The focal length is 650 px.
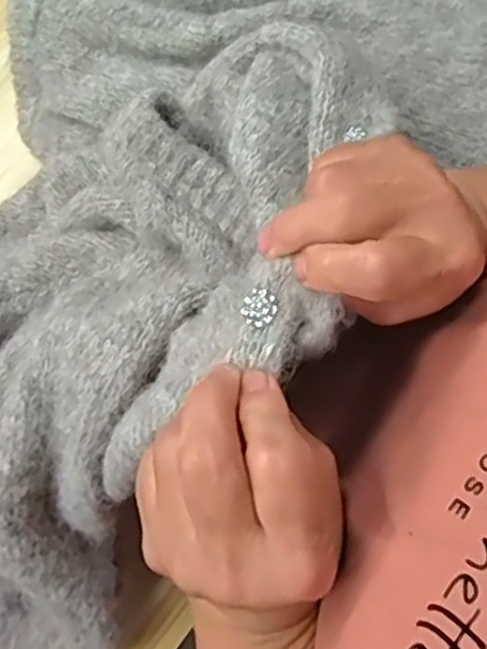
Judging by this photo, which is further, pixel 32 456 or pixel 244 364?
pixel 32 456

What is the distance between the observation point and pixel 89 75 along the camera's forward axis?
17.87 inches

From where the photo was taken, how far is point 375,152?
255 millimetres

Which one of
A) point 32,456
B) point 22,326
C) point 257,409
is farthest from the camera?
point 22,326

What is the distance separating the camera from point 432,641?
218 millimetres

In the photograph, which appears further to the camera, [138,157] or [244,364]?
[138,157]

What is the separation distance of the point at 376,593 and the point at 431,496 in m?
0.036

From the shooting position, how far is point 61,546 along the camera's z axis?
42.4 centimetres

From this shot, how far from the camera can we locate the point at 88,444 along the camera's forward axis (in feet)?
1.157

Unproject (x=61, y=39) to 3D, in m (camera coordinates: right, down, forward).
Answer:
(-0.138, -0.214, 0.459)

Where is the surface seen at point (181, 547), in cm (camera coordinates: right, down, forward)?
(-2.1, 7.1, 23.2)

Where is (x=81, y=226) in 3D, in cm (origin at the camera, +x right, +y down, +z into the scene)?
(-10.7, -6.6, 42.3)

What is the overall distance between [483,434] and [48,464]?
0.249 metres

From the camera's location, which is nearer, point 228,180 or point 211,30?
point 228,180

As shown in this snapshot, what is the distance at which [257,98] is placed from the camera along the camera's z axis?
0.327 m

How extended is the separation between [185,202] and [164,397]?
4.45 inches

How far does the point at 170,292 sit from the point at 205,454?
0.139 m

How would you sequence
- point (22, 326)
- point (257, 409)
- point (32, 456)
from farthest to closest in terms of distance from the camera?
1. point (22, 326)
2. point (32, 456)
3. point (257, 409)

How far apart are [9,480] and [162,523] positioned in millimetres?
181

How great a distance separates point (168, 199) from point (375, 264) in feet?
0.530

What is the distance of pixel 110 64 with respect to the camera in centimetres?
45.4

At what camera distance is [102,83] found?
17.56 inches

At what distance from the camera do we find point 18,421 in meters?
0.378
